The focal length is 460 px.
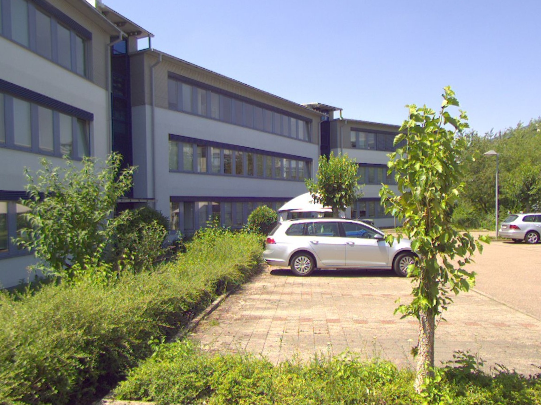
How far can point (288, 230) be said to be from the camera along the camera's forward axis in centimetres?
1199

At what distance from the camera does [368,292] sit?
28.7 ft

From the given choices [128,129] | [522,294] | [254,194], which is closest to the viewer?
[522,294]

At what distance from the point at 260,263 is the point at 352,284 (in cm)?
427

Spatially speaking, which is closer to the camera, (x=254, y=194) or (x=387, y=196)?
(x=387, y=196)

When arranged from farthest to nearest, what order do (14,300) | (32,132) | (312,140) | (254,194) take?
(312,140) > (254,194) > (32,132) > (14,300)

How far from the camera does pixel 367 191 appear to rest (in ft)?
12.6

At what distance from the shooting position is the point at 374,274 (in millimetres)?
11413

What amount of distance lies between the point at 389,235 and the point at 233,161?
88.5ft

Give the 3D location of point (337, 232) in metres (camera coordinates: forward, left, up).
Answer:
(11.89, -1.72, -0.75)

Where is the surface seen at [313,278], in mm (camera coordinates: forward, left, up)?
(10658, -1002, -1710)

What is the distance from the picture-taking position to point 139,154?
2341cm

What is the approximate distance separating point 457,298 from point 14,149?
13390 millimetres

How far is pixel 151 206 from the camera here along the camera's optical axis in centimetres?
1944

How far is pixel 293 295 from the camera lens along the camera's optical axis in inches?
335

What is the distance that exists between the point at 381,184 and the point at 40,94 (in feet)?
50.1

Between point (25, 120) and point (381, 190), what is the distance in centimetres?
1483

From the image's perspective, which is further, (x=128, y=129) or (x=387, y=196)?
(x=128, y=129)

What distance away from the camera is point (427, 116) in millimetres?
3469

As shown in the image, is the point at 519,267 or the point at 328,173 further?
the point at 328,173

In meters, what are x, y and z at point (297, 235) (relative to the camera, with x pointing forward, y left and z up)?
(11.91, -0.69, -0.82)

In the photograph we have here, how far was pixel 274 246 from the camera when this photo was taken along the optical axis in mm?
11918

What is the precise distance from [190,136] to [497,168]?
2273 centimetres
